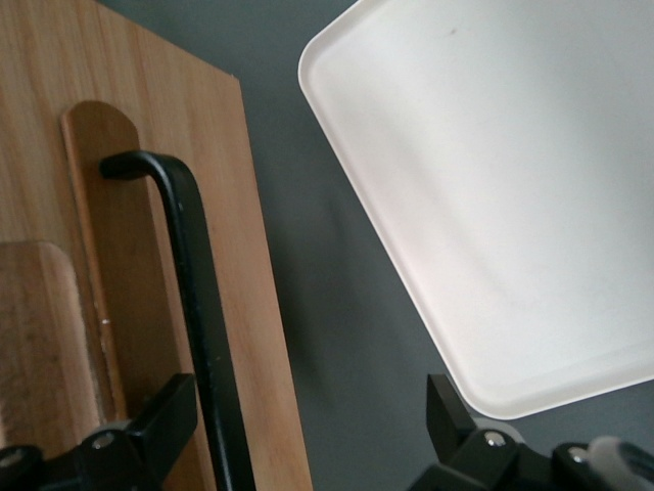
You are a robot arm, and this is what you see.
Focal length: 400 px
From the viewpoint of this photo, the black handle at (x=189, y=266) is 125 millimeters away.
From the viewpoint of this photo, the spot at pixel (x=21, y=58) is 118 millimeters away.
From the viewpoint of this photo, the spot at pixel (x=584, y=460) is 86 millimeters away.
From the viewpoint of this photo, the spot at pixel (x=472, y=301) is 354 millimeters away.
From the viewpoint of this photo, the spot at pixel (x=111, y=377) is 126 millimeters away.
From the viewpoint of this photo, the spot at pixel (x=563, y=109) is 314 millimeters away.
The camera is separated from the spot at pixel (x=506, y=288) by 343 millimeters.
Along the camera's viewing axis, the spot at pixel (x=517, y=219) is 334 millimeters out.
